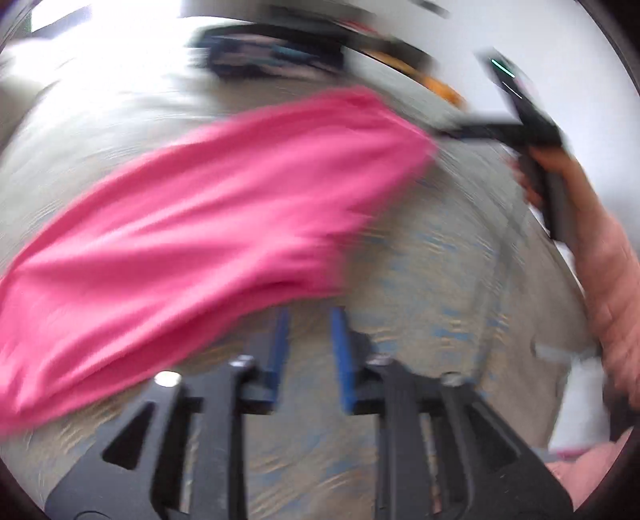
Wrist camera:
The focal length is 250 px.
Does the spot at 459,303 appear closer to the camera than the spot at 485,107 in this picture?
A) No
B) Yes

B)

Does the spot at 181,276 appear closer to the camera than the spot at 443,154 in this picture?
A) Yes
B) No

A)

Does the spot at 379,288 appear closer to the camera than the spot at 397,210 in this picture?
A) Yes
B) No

A)

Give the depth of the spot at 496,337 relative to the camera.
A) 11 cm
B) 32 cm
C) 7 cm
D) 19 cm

D)

